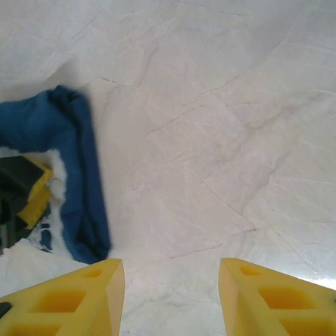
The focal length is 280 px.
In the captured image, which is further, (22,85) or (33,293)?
(22,85)

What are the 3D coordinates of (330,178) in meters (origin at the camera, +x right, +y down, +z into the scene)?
(0.110, 0.007, 0.184)

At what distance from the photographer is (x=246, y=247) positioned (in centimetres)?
23.0

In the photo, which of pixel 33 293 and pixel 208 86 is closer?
pixel 33 293

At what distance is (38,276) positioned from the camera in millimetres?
453

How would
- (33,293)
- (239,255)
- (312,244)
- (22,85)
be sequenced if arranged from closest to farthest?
(33,293), (312,244), (239,255), (22,85)

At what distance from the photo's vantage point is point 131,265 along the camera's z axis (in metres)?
0.316

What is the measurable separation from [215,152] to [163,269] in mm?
142

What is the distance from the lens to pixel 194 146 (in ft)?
0.777

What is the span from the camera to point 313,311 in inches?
2.30

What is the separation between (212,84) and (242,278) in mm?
172

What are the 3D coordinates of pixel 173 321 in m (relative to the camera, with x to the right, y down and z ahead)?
(0.006, 0.168, 0.298)

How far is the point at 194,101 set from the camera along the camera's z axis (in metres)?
0.228

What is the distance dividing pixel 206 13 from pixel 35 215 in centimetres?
27.9

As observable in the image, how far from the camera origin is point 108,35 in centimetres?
26.3

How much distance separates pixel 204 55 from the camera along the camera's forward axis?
0.705 feet

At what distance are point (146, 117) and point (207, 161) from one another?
0.237ft
